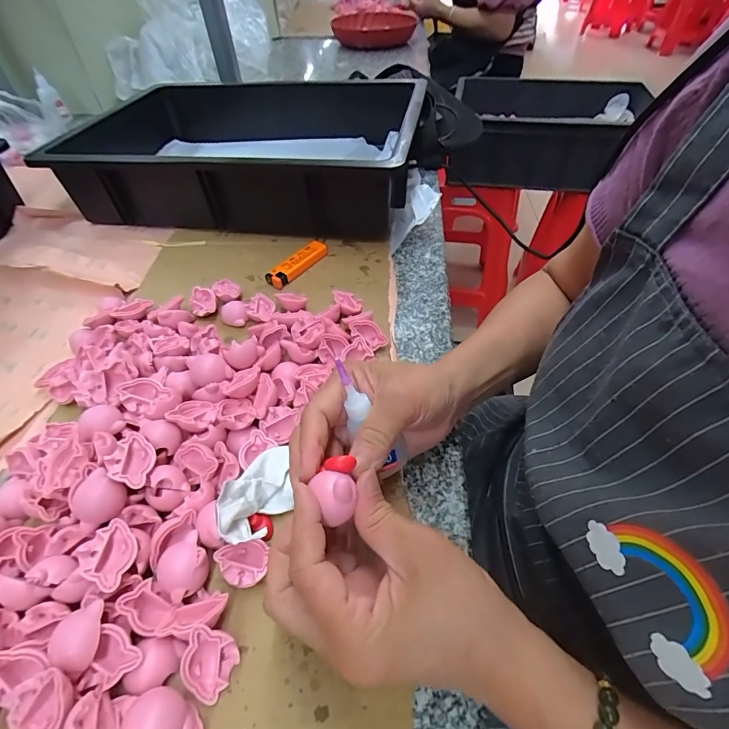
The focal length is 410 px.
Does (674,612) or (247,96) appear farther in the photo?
(247,96)

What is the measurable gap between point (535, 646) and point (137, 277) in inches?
19.50

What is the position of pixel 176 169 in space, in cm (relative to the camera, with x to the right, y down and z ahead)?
(-21.2, -22.0, 45.8)

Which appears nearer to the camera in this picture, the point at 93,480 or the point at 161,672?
the point at 161,672

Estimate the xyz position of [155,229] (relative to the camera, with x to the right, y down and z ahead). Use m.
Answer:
(-0.273, -0.177, 0.532)

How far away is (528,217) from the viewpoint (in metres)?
1.983

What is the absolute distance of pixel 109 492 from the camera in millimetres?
254

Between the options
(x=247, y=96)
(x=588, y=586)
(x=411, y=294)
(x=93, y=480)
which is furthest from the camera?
(x=247, y=96)

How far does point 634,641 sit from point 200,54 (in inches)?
50.57

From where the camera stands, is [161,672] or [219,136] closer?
[161,672]

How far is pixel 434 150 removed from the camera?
64.5 cm

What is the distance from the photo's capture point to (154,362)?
0.341 m

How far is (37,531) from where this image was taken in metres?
0.253

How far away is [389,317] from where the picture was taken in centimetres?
41.5

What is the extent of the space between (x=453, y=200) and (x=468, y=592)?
3.980ft

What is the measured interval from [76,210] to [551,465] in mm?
655

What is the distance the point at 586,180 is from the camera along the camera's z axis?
1.113m

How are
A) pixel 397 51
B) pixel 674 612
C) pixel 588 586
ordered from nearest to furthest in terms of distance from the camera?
pixel 674 612
pixel 588 586
pixel 397 51

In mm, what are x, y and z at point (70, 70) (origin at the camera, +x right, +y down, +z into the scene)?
(-585, -585, 808)

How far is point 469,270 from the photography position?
5.857ft

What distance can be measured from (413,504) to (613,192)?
0.845ft

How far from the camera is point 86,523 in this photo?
0.817 ft

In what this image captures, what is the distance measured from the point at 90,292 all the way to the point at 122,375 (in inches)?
7.75
